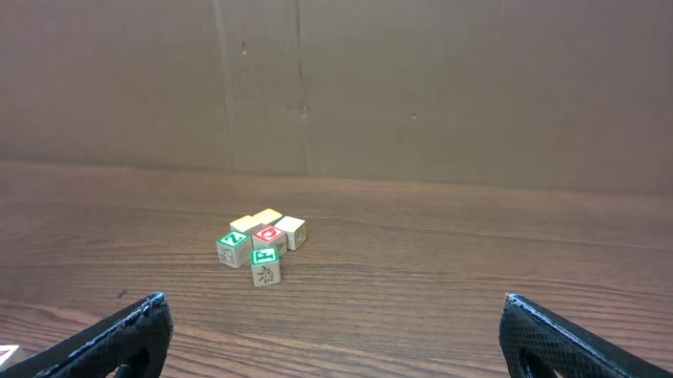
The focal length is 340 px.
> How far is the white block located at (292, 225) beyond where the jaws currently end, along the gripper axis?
0.306 metres more.
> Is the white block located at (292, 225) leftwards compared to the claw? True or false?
True.
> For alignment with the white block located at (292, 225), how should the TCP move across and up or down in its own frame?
Move 0.054 metres left and 0.154 metres down.
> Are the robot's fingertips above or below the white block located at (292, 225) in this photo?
In the photo, the robot's fingertips are below the white block located at (292, 225).
